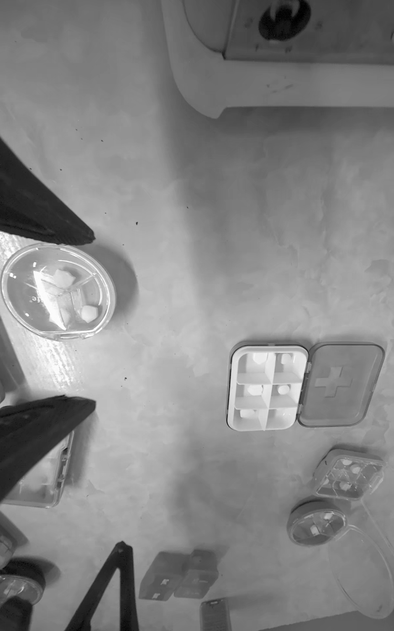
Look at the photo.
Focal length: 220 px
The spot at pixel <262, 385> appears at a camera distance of 22.2 centimeters.
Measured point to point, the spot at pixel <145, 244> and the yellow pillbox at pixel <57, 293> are 7.4 centimeters apart.
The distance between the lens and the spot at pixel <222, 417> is 23.6 centimeters.
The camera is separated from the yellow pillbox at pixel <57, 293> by 17.0 centimeters.
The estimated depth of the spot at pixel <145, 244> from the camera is 17.3 centimeters.
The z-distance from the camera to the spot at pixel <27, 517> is 25.8 centimeters.
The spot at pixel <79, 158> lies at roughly 15.3 centimeters from the camera.
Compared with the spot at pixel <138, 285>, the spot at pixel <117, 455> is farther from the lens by 5.6 centimeters.
